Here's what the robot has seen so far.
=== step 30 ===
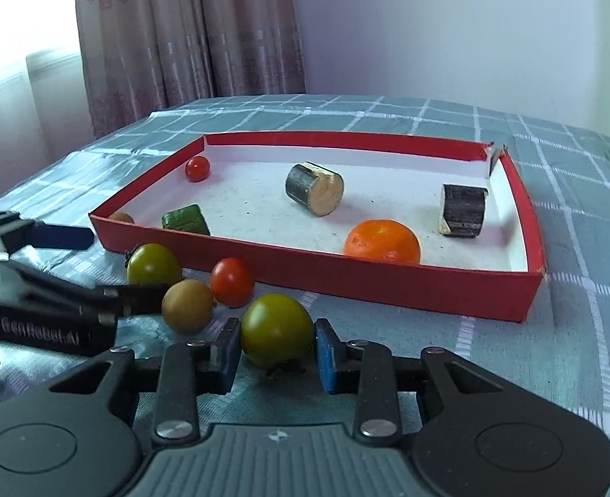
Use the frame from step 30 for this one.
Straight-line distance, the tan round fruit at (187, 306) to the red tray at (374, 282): 0.099 m.
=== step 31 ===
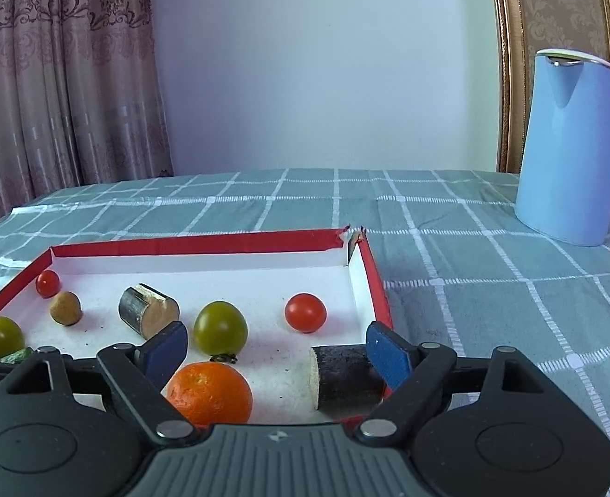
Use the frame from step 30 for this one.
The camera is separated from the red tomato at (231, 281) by 0.188 m.
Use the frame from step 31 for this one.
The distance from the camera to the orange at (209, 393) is 0.155 m.
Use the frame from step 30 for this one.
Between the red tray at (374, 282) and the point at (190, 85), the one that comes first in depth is the red tray at (374, 282).
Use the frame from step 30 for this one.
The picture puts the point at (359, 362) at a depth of 0.097 m.
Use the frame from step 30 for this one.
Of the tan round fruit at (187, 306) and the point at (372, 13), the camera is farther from the point at (372, 13).
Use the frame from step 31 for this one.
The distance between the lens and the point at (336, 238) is 0.313 m.
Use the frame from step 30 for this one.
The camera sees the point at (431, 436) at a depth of 0.054 m.
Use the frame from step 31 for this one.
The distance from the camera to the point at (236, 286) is 0.297 m.
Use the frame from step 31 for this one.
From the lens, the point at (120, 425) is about 0.052 m away.
